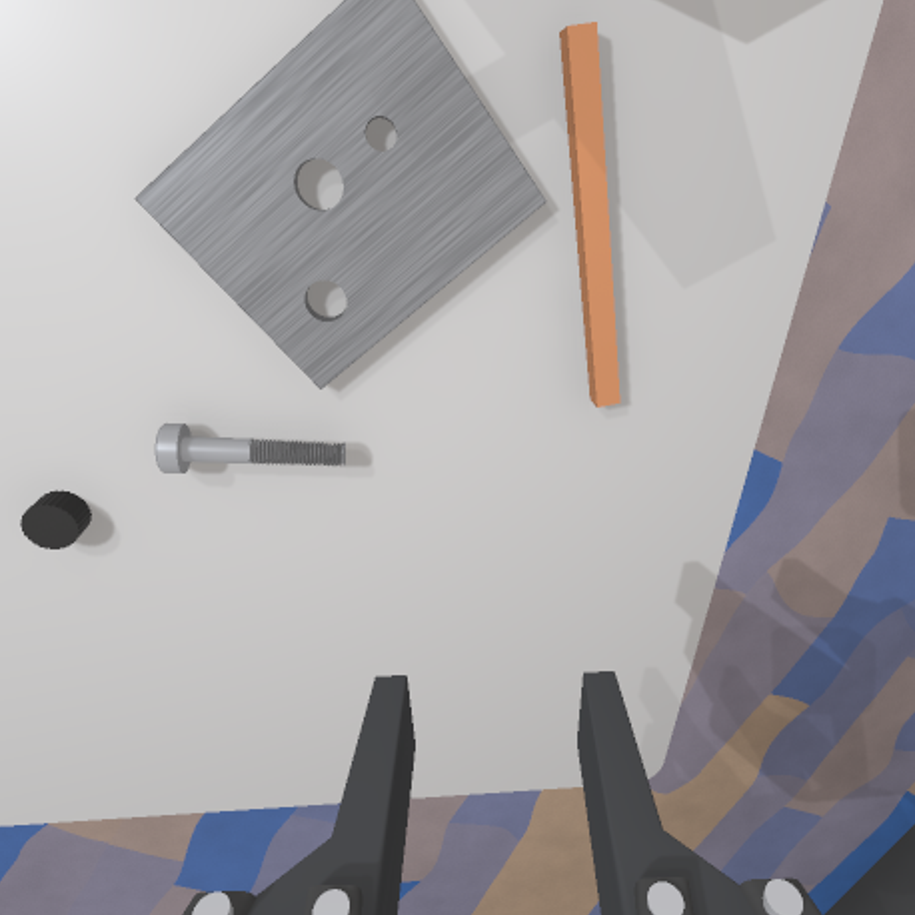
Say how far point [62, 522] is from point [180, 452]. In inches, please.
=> 2.2
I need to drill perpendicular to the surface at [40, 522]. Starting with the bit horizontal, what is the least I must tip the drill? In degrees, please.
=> 90
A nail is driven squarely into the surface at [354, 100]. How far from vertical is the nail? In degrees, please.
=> 0
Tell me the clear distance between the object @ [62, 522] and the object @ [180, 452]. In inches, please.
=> 1.6
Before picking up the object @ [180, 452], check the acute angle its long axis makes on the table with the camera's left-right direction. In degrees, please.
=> 5
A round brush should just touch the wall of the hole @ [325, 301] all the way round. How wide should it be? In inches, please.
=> 0.6
